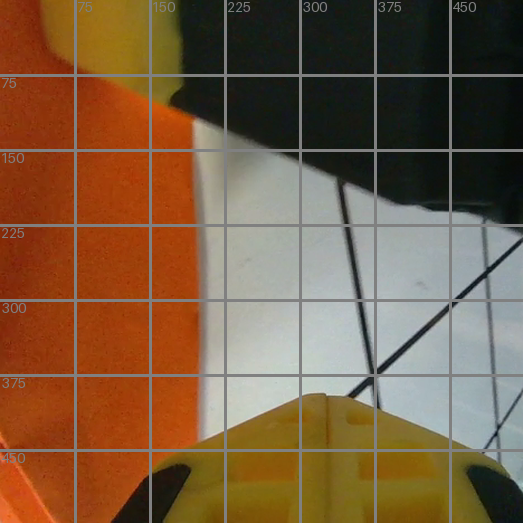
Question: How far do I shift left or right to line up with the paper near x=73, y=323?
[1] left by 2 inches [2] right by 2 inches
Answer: 1

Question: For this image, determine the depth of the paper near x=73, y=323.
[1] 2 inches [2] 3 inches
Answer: 2

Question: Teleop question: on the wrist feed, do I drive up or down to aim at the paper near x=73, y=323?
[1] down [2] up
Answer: 2

